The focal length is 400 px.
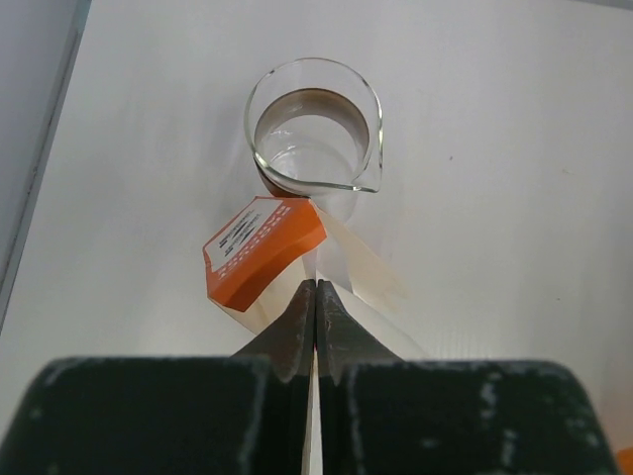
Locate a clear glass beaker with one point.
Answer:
(316, 128)

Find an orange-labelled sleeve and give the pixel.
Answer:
(262, 245)

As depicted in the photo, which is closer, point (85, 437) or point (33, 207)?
point (85, 437)

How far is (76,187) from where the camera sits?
1.057 feet

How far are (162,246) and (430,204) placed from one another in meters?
0.223

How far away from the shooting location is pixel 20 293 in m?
0.306

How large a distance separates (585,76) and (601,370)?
0.859ft

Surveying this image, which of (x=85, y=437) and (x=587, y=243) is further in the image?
(x=587, y=243)

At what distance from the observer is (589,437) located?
31mm

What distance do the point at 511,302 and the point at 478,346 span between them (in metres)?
0.046

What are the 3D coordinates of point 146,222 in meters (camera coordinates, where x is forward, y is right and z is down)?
(0.319, -0.137, -0.012)

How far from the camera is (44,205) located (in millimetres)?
319

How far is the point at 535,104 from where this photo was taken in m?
0.353

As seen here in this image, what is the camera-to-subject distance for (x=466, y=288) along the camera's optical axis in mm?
321

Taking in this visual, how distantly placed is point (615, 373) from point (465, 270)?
146mm

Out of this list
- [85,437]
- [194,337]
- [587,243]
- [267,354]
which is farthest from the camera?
[587,243]

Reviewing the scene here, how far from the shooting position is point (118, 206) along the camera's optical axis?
32.1 cm

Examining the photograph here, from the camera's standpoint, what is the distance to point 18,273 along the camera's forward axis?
1.014 ft

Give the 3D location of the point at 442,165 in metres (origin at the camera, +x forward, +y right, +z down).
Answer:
(0.339, 0.109, -0.062)
